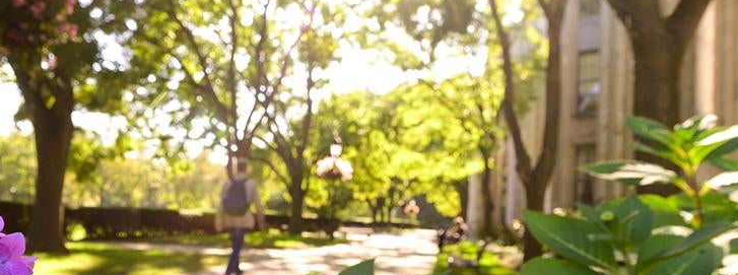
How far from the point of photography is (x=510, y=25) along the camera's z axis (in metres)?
20.1

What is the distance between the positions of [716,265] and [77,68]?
12479mm

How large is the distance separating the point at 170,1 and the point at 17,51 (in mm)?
8156

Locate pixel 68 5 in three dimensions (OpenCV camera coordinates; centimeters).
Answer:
(-470, -209, 1069)

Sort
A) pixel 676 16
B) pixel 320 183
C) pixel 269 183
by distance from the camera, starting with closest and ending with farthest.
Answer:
pixel 676 16
pixel 320 183
pixel 269 183

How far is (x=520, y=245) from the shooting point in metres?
21.4

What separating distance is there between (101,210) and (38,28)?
703 inches

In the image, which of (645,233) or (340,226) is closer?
(645,233)

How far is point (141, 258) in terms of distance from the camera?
548 inches

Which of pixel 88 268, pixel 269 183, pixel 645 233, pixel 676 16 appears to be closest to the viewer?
pixel 645 233

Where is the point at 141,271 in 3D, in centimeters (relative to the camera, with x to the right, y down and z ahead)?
(-363, 214, 1084)

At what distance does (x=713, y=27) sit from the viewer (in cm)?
1678

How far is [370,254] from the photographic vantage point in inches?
773

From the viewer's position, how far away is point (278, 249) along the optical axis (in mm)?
20133

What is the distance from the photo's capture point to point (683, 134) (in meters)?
1.80

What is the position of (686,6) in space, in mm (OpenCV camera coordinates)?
(2286, -945, 5670)

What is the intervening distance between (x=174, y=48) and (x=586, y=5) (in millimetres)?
17426

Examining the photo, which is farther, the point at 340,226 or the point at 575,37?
the point at 340,226

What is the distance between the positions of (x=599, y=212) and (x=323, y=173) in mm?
28414

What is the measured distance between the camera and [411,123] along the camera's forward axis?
38401 millimetres

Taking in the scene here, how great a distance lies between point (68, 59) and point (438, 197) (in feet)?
201

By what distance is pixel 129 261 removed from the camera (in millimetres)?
12944

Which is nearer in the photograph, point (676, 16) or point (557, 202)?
point (676, 16)
